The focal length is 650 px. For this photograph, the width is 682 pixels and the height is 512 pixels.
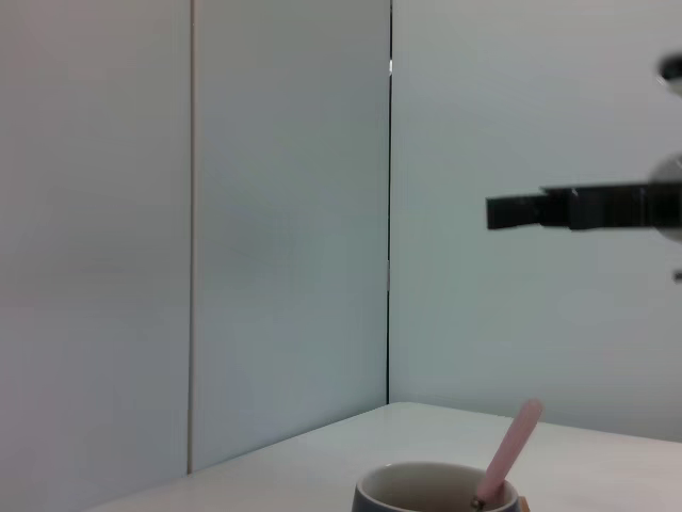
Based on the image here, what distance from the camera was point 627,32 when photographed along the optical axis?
76.9cm

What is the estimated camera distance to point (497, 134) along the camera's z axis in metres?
0.852

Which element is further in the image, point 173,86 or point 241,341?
point 241,341

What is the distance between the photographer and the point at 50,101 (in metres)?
0.480

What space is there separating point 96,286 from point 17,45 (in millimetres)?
184

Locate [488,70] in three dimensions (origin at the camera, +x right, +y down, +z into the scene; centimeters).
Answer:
(20.3, -24.7, 85.9)

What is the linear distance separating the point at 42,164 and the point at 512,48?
0.608 m

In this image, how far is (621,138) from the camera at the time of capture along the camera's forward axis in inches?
30.42

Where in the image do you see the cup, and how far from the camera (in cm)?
(437, 490), 33.5 cm

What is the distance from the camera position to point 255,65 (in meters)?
0.673

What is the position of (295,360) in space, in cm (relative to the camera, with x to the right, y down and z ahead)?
(-4.4, 11.6, 74.1)

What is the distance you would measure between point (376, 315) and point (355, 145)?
9.22 inches

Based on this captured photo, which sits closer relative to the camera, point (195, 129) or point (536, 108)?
point (195, 129)

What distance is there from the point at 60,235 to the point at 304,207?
0.314 meters

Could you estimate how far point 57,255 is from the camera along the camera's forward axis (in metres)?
0.488

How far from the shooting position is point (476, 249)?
869 mm

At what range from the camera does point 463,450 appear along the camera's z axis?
690mm
